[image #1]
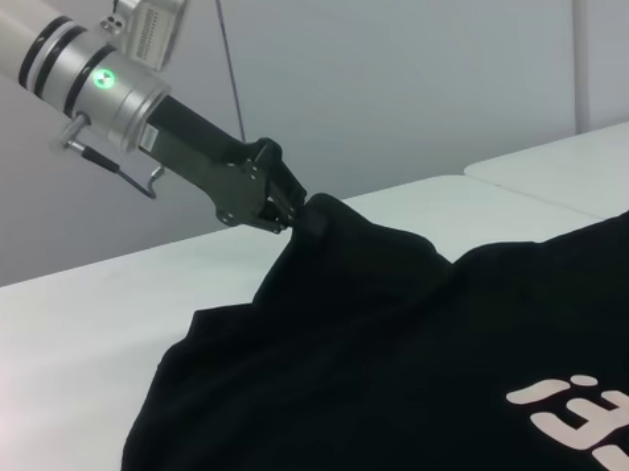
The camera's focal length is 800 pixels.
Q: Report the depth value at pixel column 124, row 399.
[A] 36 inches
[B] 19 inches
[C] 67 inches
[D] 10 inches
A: B
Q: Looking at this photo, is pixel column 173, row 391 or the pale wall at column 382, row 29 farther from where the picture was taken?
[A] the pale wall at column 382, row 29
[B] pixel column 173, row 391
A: A
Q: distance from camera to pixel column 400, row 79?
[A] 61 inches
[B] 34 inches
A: B
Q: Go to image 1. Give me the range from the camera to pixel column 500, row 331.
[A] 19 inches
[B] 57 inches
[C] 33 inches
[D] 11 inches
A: A
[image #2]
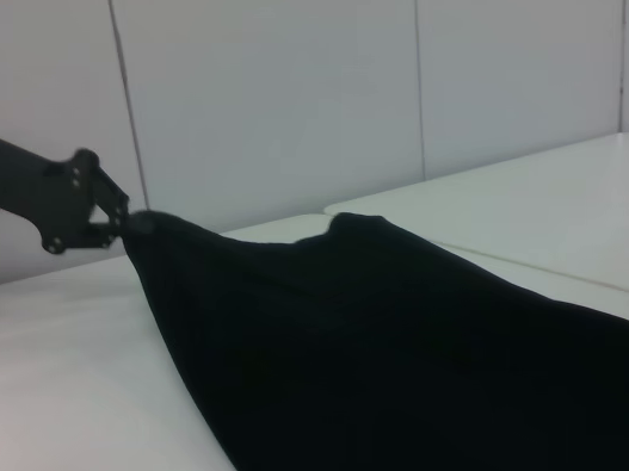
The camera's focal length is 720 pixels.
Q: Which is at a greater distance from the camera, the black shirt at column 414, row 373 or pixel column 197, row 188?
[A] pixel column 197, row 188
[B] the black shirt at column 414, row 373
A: A
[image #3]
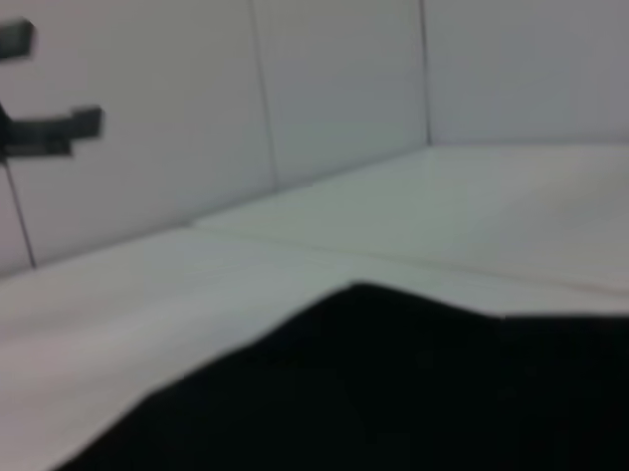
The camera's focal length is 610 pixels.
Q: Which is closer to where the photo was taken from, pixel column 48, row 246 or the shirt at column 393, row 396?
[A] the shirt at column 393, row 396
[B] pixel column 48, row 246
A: A
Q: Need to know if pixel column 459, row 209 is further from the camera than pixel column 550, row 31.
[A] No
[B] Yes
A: A
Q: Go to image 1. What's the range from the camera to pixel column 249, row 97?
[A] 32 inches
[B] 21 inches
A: A
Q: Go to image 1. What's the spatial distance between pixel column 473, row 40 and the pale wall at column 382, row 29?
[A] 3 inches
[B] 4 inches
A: B
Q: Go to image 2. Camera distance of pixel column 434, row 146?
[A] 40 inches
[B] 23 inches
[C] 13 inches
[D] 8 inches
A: A
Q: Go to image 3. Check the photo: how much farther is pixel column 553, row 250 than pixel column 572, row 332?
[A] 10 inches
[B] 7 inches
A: B
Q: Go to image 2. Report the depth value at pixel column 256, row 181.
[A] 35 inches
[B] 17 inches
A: A
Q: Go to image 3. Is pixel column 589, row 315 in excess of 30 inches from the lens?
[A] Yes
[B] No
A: B
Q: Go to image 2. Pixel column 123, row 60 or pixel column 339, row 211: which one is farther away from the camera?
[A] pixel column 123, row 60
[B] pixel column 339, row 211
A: B
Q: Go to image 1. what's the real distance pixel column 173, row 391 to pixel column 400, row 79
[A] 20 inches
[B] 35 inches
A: A
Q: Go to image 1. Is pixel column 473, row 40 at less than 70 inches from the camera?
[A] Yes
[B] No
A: A
